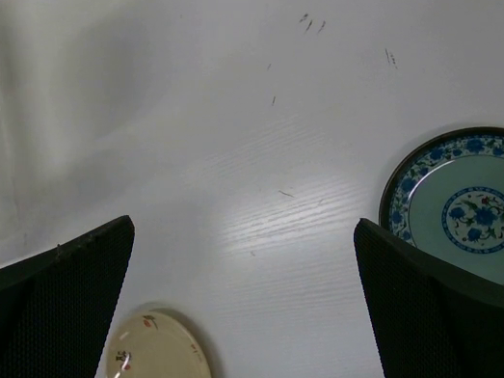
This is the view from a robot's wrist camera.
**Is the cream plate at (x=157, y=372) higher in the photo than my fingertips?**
No.

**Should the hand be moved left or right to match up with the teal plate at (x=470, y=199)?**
The teal plate at (x=470, y=199) is positioned to the gripper's right.

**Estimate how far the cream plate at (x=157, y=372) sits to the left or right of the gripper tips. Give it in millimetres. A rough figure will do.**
To be in line with the cream plate at (x=157, y=372), the fingertips should slide 109 millimeters to the left.

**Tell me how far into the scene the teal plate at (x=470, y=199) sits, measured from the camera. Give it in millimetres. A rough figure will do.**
Seen from the camera, the teal plate at (x=470, y=199) lies at a depth of 303 millimeters.

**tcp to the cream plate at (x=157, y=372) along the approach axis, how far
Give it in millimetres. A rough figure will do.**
Along the gripper's pointing direction, the cream plate at (x=157, y=372) lies ahead of the fingertips by 24 millimeters.

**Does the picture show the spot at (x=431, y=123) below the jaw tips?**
No.

